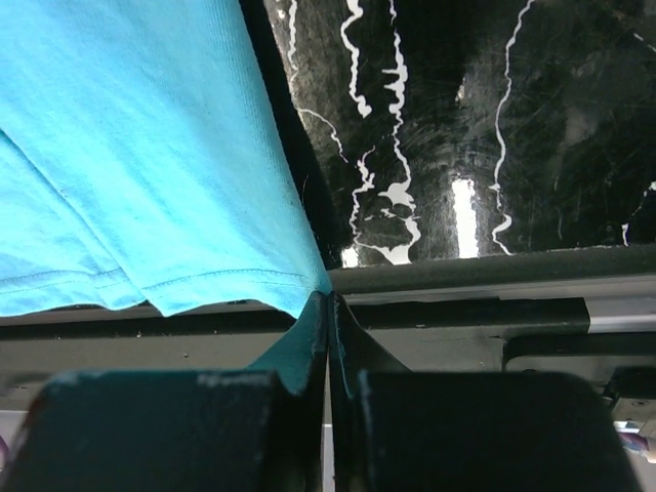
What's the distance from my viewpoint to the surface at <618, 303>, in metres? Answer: 0.159 m
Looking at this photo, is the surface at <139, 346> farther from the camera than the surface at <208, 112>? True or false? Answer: true
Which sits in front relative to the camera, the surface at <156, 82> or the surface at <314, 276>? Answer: the surface at <156, 82>
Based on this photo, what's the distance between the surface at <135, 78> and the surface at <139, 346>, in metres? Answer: 0.179 m
